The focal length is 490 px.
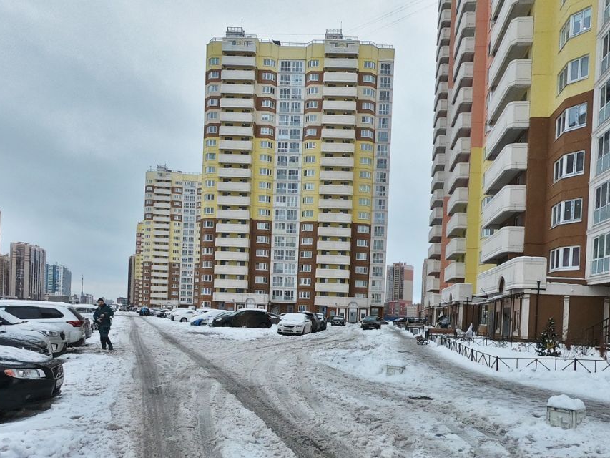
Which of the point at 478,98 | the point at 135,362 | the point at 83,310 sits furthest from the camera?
the point at 478,98

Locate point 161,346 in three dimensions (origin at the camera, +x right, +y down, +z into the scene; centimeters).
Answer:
(-536, 445, 1884)

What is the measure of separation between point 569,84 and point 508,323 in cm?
1490

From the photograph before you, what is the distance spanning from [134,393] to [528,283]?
22.5 meters

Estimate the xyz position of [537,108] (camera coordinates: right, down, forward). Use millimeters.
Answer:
(14369, -7437, 29366)

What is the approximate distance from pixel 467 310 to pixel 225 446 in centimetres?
4333

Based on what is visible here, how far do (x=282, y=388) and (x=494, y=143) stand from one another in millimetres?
29222

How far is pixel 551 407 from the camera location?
714cm

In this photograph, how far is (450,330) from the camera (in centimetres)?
3105

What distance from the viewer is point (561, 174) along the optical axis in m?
26.9

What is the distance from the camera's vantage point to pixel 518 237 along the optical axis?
28.8 m

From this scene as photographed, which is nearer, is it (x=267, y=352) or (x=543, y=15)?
(x=267, y=352)

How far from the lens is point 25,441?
18.4ft

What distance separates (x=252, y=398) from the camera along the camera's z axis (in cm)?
915

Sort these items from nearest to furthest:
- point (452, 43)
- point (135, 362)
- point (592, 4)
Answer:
1. point (135, 362)
2. point (592, 4)
3. point (452, 43)

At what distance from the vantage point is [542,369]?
14.4 metres

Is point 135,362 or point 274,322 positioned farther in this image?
point 274,322

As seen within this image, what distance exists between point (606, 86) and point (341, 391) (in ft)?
76.2

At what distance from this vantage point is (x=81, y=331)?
1762 cm

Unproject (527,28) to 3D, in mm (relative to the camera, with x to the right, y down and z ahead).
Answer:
(14187, -12728, 30357)

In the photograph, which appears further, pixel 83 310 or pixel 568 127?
pixel 83 310

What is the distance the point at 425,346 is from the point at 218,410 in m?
18.7

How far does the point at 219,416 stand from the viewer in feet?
25.4
